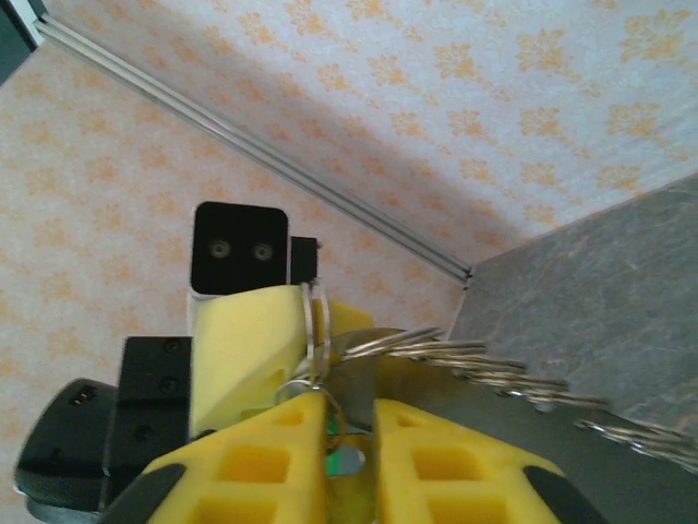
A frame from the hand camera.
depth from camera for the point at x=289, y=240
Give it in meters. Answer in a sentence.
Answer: The point at x=289, y=240 has a depth from the camera of 0.190 m.
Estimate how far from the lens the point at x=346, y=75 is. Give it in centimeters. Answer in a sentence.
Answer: Along the camera's viewing axis, the point at x=346, y=75 is 58.5 cm out.
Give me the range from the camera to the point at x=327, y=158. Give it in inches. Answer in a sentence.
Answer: In camera coordinates, the point at x=327, y=158 has a depth of 31.3 in.
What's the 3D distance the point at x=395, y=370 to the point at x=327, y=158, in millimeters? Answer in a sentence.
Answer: Taking depth into account, the point at x=395, y=370 and the point at x=327, y=158 are 732 mm apart.
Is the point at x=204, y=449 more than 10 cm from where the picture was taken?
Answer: no
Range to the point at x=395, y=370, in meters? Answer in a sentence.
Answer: The estimated depth of the point at x=395, y=370 from the camera is 0.096 m.
